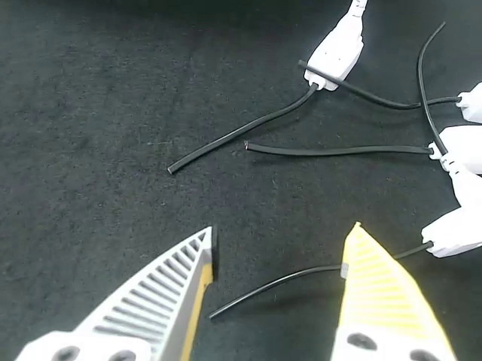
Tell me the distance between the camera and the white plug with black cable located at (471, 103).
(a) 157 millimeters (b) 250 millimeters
b
